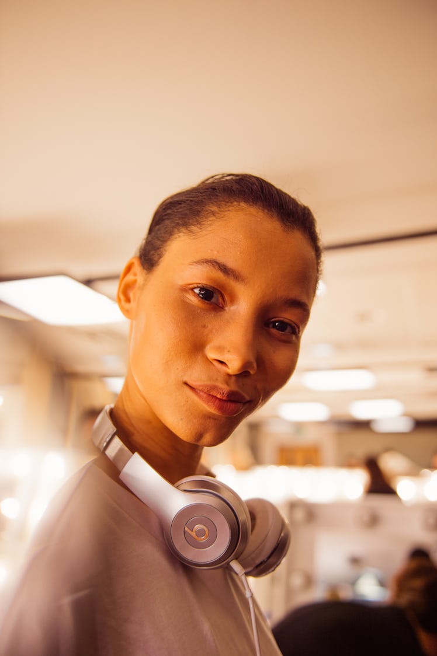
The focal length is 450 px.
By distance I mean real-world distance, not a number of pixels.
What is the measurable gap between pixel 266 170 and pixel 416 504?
2563 millimetres

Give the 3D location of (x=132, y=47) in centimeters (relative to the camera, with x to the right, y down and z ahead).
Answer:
(-19, -63, 101)

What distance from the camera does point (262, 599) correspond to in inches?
119

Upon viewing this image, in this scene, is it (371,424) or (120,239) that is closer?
(120,239)

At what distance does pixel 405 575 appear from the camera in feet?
6.47

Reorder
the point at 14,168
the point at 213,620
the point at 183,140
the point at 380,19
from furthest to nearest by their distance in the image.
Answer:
the point at 183,140 > the point at 380,19 > the point at 14,168 > the point at 213,620

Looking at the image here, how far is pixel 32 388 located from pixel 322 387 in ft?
15.1

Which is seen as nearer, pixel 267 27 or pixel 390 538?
pixel 267 27

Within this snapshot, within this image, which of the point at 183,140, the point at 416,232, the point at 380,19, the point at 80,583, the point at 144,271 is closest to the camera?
the point at 80,583

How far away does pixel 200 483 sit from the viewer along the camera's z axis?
407 mm

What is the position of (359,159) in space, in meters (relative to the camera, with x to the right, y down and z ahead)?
(0.45, -0.53, 1.43)

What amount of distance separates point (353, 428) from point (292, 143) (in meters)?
7.41

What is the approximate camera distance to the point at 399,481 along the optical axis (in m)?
4.83

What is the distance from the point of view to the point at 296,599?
2951 mm

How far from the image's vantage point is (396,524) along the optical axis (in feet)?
9.77

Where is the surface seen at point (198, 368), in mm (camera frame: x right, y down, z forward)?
(-18, 38, 418)

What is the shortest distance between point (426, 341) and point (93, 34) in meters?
3.09

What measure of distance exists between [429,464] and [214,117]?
7925 mm

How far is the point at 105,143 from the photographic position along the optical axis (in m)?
1.19

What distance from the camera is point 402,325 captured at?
10.2ft

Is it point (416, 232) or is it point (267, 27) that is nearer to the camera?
point (267, 27)

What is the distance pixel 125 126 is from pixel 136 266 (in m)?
0.80

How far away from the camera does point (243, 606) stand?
0.50 meters
